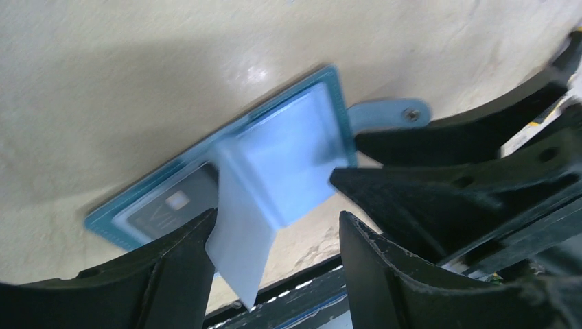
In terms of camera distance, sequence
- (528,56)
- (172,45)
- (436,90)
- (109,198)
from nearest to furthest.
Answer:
(172,45), (109,198), (436,90), (528,56)

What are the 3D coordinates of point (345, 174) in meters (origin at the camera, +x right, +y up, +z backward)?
(0.031, -0.005, -0.183)

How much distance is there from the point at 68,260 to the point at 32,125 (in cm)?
8.1

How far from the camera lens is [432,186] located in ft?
0.479

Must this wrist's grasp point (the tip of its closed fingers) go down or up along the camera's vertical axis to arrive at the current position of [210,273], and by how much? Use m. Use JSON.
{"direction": "down", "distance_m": 0.020}

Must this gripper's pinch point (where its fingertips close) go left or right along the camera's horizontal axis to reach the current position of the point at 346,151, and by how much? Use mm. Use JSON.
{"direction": "right", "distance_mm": 45}

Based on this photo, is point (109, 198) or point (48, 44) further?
point (109, 198)

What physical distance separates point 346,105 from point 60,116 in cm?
15.6

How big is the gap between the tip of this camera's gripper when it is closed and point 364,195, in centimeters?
6.0

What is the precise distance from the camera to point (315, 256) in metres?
0.292

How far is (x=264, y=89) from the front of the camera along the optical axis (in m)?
0.162

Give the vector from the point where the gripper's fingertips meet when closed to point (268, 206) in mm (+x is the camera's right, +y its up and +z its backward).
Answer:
(-11, -3, -53)

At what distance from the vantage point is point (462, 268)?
0.161 metres

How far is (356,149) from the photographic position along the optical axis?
0.220m

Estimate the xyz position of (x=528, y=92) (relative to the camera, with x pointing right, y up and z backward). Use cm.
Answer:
(12.5, 4.0, -15.7)

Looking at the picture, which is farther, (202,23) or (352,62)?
(352,62)

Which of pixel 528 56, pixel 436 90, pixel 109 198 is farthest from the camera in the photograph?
pixel 528 56

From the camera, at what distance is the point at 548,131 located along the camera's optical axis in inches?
5.68

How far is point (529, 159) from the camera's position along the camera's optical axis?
0.119 metres

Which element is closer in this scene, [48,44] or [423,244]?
[48,44]

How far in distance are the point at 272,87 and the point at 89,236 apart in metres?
0.129

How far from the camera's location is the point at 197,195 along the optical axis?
166mm

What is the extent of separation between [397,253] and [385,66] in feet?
0.479

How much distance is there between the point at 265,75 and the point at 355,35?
0.060 meters

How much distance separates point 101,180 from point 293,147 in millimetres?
105

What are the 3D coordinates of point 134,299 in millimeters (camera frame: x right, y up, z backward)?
(-35, -29, -64)

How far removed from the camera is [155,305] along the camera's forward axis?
0.074m
